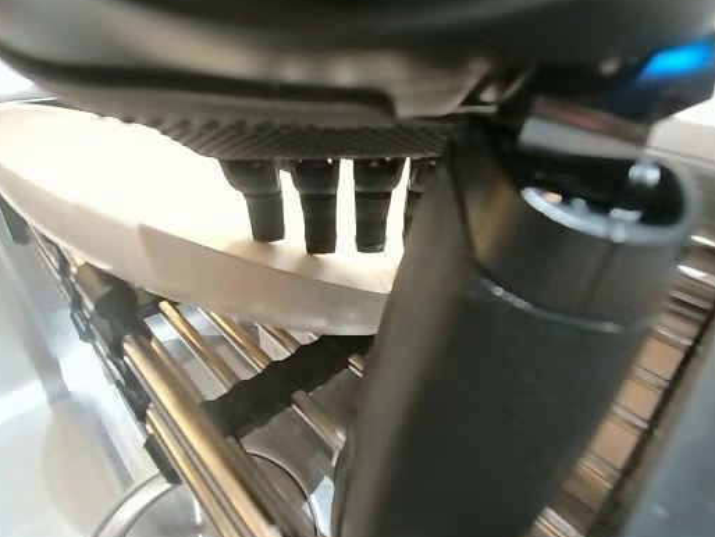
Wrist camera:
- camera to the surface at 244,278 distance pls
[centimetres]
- 11.2 cm.
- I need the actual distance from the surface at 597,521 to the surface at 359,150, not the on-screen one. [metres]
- My estimate is 0.148 m.
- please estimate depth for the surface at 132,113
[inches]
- The camera is 2.5 in from the surface at 132,113.
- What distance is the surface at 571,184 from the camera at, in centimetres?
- 5.6 cm from the camera.
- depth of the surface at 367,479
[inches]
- 3.1 in.
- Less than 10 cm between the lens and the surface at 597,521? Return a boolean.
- False
